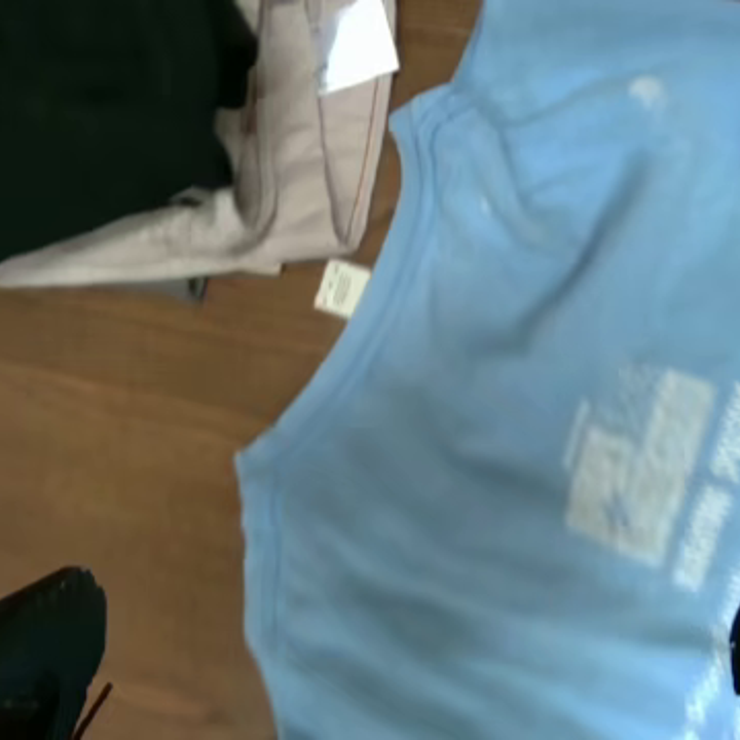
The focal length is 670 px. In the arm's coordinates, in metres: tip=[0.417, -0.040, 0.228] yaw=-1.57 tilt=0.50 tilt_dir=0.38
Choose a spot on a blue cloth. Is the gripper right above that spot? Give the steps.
Blue cloth: at (693, 381)
Going straight down, the gripper lands at: (517, 445)
Error right in the image ≈ 0.081 m
Error up in the image ≈ 0.032 m
Image right, in the arm's axes = (cos(yaw), sin(yaw)) = (cos(-1.57), sin(-1.57)) = (0.001, -1.000)
Image up, in the arm's axes = (-sin(yaw), cos(yaw)) = (1.000, 0.001)
Move = error right · image right + error up · image up = 0.081 · (0.001, -1.000) + 0.032 · (1.000, 0.001) = (0.032, -0.081) m
Goal = tip + move = (0.417, -0.040) + (0.032, -0.081) = (0.449, -0.121) m
Length of the move = √(0.032² + (-0.081)²) = 0.087 m
Lined up (within 0.02 m)? 0.087 ≥ 0.02, so no
